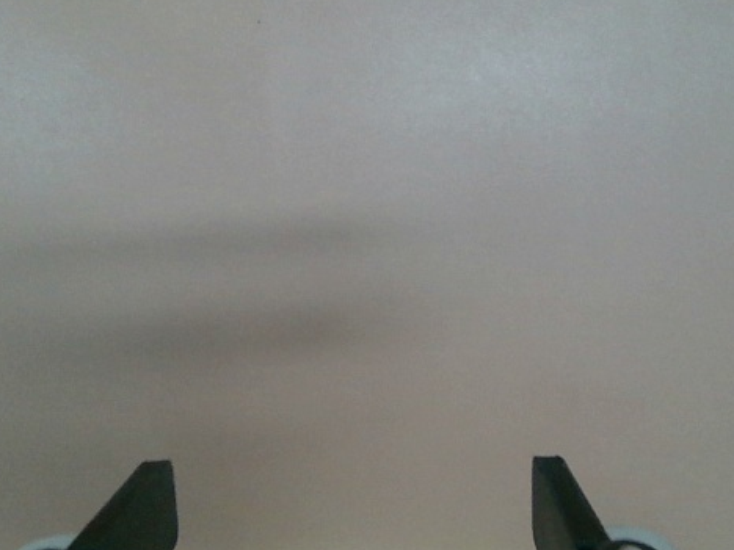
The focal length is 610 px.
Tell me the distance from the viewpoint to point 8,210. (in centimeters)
That's 63.4 centimeters.

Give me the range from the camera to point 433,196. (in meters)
About 0.605 meters from the camera.

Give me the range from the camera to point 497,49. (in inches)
Point 497,49 sits about 22.3 inches away.

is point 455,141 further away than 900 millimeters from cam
No.

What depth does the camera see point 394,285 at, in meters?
The depth is 0.630 meters.

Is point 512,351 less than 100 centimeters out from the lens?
Yes.

